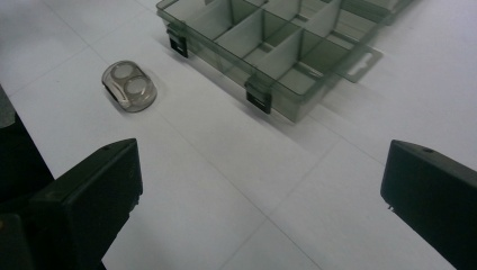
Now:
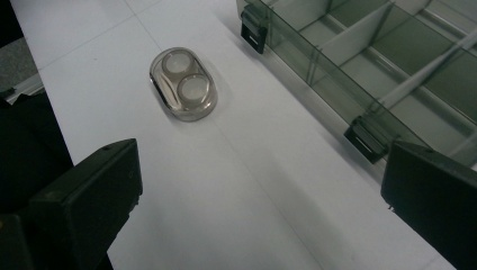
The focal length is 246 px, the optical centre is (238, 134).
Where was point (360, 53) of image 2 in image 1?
[257, 47]
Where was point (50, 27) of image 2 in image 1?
[17, 64]
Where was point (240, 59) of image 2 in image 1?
[172, 64]
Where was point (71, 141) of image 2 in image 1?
[41, 143]
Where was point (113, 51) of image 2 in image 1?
[72, 73]
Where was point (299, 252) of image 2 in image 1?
[223, 183]
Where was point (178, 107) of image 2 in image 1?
[125, 101]
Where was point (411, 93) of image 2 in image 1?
[292, 66]
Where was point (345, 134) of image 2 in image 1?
[247, 98]
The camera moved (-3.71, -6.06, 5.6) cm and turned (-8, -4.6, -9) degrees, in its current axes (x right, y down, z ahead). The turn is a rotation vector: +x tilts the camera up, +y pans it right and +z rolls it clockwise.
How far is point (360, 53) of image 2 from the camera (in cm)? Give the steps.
Match in image 1: (257, 47)
Lens distortion: small
Without the rotation = (257, 47) rotated by (8, 4.6, 9) degrees = (296, 11)
Disparity in x = 296 - 360 = -64 px
Pixels from centre = 296 - 238 = 58 px
Depth = (focal length * move right - pixels from centre * move ahead) / disparity = (246 * (-3.71) - 58 * 5.6) / (-64) = (-912.66 - 324.8) / (-64) = -1237.46 / (-64) = 19.3 cm
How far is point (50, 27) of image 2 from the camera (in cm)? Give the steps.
Match in image 1: (17, 64)
Lens distortion: small
Without the rotation = (17, 64) rotated by (8, 4.6, 9) degrees = (55, -2)
Disparity in y = -2 - 27 = -29 px
Pixels from centre = -2 - 134 = -136 px
Depth = (focal length * move down - pixels from centre * move ahead) / disparity = (246 * (-6.06) - (-136) * 5.6) / (-29) = (-1490.76 - (-761.6)) / (-29) = -729.16 / (-29) = 25.1 cm
